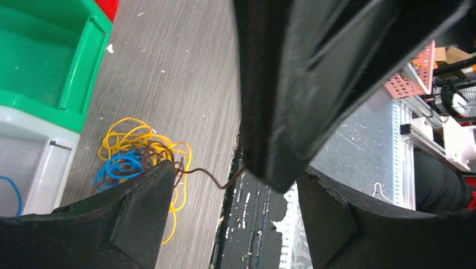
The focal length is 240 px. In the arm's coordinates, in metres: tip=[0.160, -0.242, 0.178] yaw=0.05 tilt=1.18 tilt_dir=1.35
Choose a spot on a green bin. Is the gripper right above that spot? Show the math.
Green bin: pixel (55, 31)
Spot straight below the gripper: (158, 177)
Gap right in the image ≈ -0.119 m
Gap up in the image ≈ 0.145 m
Image right, in the arm's axes = (cos(yaw), sin(yaw)) = (cos(0.05), sin(0.05)) = (0.999, 0.050)
Image up, in the arm's axes = (-sin(yaw), cos(yaw)) = (-0.050, 0.999)
Move = gap right · image right + gap up · image up = -0.119 · (0.999, 0.050) + 0.145 · (-0.050, 0.999) = (-0.126, 0.139) m
New position = tip + move = (0.160, -0.242) + (-0.126, 0.139) = (0.034, -0.103) m
Distance to move = √((-0.126)² + 0.139²) = 0.188 m
Lined up (within 0.02 m)? 0.188 ≥ 0.02, so no
